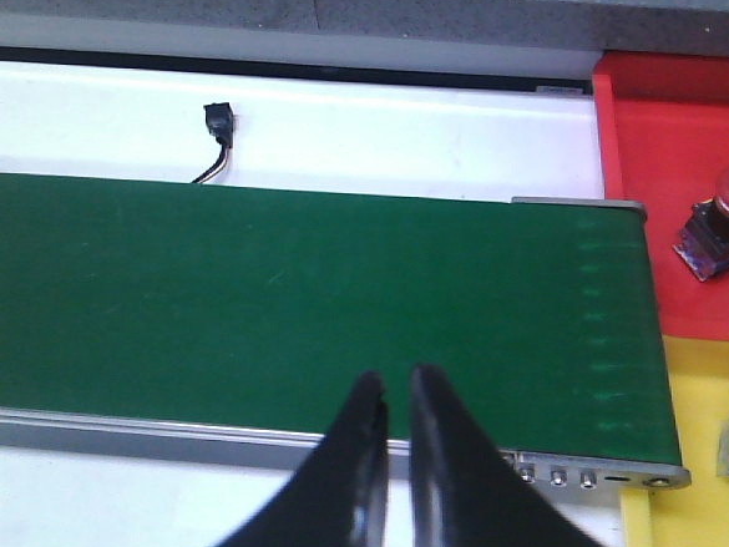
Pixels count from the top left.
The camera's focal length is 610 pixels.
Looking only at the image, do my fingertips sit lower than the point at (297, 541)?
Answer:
No.
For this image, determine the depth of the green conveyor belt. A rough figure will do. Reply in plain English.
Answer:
The picture puts the green conveyor belt at a depth of 333 mm.
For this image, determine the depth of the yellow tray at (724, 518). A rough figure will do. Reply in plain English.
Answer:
The picture puts the yellow tray at a depth of 329 mm.
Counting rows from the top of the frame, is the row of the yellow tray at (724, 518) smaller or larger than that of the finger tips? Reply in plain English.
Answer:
The row number is larger for the yellow tray at (724, 518).
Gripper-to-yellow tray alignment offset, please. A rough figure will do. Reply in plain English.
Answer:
Along its own axes, the gripper should go toward the yellow tray by 171 mm right and 180 mm down.
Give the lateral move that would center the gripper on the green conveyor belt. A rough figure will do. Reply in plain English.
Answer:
In the left-right direction, the green conveyor belt is displaced from the claw by 99 mm left.
